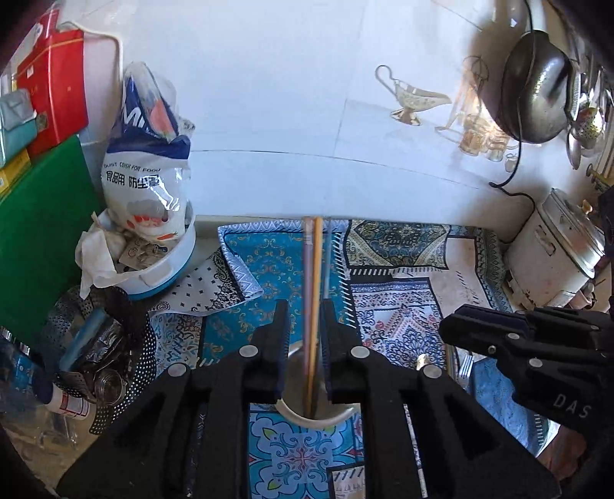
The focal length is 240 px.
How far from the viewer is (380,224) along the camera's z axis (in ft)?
1.379

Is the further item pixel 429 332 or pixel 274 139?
pixel 429 332

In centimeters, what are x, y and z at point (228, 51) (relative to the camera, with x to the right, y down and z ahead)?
(-10.1, -24.9, 21.1)

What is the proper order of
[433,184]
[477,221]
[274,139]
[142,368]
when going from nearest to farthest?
[142,368] < [274,139] < [433,184] < [477,221]

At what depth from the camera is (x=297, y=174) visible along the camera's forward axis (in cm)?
35.9

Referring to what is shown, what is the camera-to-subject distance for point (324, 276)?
1.244 feet

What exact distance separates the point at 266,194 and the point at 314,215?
3.67 inches

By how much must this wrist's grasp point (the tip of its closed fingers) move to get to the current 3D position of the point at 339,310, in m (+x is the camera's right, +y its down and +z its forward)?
(0.050, 0.063, 0.225)

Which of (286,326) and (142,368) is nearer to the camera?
(286,326)

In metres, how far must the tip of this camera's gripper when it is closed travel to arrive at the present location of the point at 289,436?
0.214

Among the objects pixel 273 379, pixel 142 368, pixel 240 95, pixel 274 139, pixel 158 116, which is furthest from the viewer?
pixel 274 139

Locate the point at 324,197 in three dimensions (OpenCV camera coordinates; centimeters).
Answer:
(2.8, -8.4, 39.4)

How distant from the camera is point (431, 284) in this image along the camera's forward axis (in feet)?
1.364

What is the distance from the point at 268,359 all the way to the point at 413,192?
1.321ft

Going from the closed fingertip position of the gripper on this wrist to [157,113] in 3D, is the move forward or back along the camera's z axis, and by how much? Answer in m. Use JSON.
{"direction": "forward", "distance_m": 0.039}

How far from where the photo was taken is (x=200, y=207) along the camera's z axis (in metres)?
0.386

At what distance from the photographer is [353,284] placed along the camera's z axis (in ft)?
1.298

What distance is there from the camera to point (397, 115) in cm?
29.0

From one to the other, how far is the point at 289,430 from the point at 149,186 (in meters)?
0.335

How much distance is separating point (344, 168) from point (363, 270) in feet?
0.601

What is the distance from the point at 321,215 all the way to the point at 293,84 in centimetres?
23.1

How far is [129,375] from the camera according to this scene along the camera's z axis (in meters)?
0.198

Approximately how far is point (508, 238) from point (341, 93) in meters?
0.581

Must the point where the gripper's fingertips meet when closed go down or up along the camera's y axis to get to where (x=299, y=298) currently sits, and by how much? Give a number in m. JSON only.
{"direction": "down", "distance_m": 0.044}

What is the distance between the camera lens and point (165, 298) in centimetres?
27.9

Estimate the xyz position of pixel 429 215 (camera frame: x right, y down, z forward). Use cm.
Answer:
(24.8, -6.4, 43.3)

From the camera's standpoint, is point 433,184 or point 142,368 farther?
point 433,184
